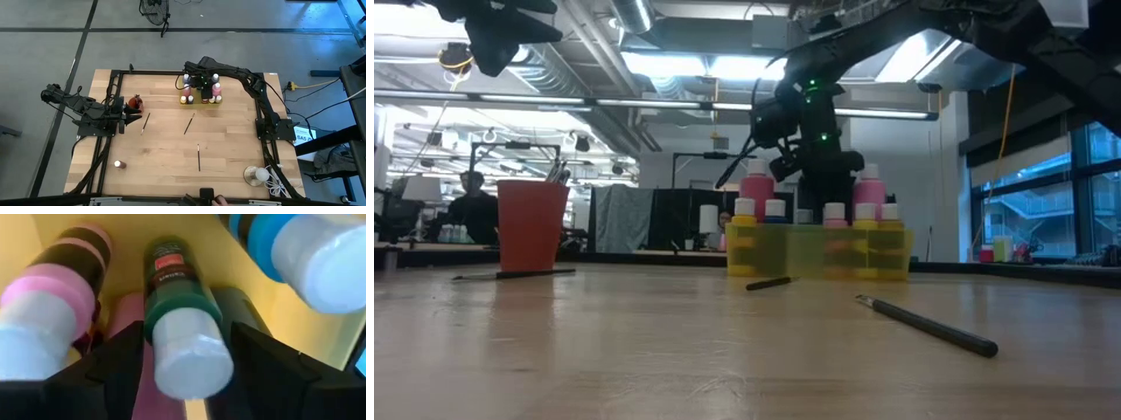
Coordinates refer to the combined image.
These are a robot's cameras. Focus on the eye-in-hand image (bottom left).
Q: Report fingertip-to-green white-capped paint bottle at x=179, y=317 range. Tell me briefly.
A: Something like 26 mm.
